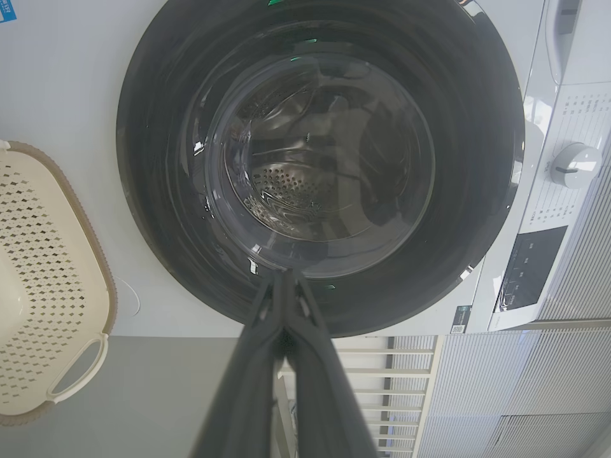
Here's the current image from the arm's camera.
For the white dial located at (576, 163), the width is 2.0 inches.
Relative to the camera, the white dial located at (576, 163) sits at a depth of 13.8 inches.
